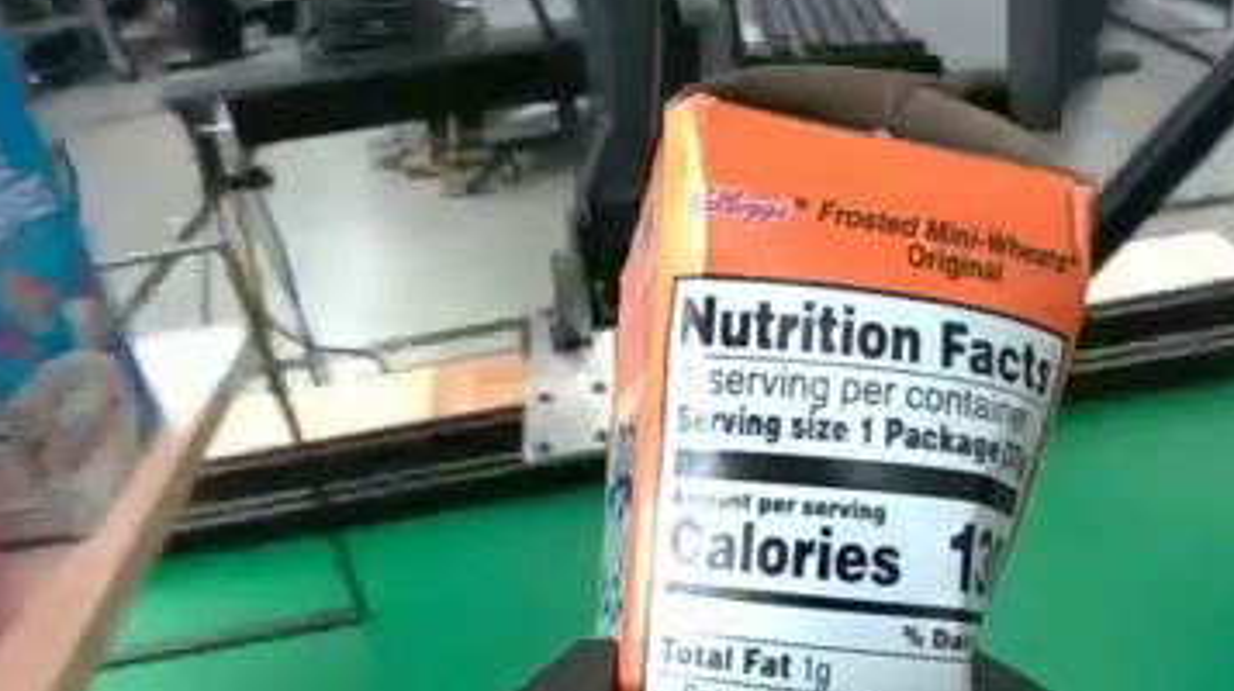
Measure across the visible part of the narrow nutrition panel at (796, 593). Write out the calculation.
Physical span ≈ 3.1 cm
Edges: (610, 578), (982, 609)
Span in pixels = √((982 − 610)² + (609 − 578)²) = 373 px
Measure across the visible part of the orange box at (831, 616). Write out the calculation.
Physical span ≈ 3.0 cm
Edges: (618, 596), (979, 631)
Span in pixels = √((979 − 618)² + (631 − 596)²) = 363 px
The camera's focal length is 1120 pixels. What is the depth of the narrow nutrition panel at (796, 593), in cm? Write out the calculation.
Distance from the camera = focal length × physical span / span in pixels = 1120 × 3.1 / 373 = 9.3 cm
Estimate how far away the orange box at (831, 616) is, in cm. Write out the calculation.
Distance from the camera = focal length × physical span / span in pixels = 1120 × 3.0 / 363 = 9.3 cm
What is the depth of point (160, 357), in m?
0.406
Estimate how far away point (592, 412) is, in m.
0.590
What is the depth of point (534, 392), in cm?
61.9
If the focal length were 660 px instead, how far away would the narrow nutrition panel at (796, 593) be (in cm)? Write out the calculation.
Distance from the camera = focal length × physical span / span in pixels = 660 × 3.1 / 373 = 5.5 cm
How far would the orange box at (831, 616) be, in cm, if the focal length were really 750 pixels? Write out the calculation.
Distance from the camera = focal length × physical span / span in pixels = 750 × 3.0 / 363 = 6.2 cm
